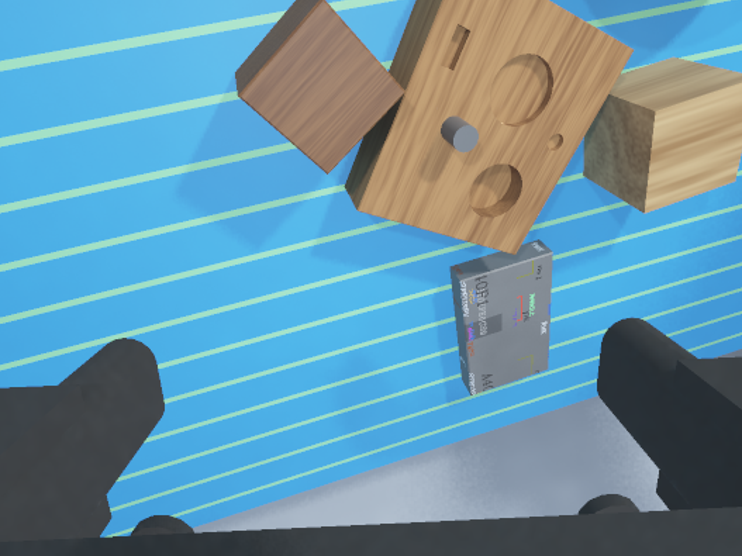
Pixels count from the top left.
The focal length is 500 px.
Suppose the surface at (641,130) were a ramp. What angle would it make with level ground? 90 degrees
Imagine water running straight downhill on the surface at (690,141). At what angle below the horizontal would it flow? 0 degrees
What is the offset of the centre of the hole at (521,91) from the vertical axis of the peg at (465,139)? 3.2 centimetres
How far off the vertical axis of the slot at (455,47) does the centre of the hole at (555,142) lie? 6.5 centimetres
